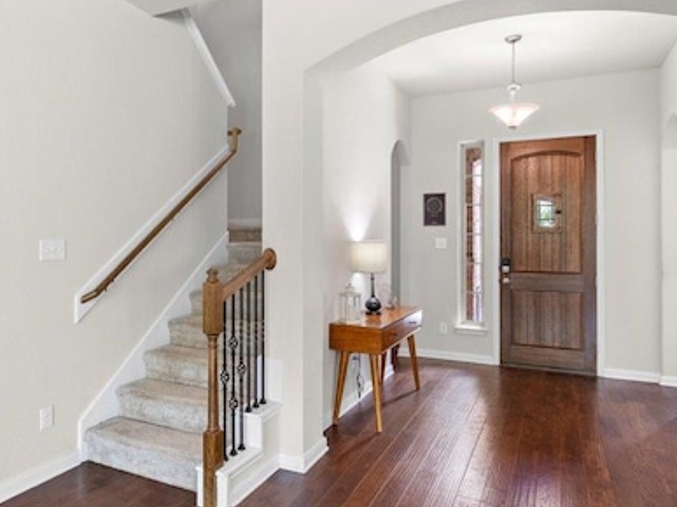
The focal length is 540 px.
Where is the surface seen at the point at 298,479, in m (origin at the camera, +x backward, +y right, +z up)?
(-3.07, -0.24, -1.27)

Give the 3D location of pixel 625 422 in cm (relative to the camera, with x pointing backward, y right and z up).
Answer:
(-420, 206, -122)

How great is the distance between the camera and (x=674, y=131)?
494cm

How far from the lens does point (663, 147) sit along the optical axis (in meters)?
5.04

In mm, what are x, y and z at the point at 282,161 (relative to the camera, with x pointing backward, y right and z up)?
(-3151, -340, 547)

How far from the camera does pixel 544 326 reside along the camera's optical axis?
5724 millimetres

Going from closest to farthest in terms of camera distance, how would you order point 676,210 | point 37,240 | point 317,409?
point 37,240, point 317,409, point 676,210

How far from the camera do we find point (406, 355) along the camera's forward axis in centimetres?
614

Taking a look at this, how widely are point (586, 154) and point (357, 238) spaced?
2613 millimetres

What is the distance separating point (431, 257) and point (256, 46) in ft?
9.60

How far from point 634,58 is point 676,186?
3.81 ft

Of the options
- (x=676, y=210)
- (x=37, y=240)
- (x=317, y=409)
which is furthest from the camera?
(x=676, y=210)

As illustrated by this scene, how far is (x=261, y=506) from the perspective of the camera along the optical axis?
2752mm

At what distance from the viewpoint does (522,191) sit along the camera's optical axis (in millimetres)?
5774

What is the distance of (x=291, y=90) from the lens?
10.2 feet

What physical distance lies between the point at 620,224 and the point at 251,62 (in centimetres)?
388

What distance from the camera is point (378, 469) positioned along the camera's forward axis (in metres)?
3.25

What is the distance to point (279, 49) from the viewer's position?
3.15 metres

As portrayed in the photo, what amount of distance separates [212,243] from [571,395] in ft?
10.8

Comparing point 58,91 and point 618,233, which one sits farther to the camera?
point 618,233

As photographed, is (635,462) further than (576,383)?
No

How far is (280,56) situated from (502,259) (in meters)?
3.59

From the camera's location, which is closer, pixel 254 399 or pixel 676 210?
pixel 254 399
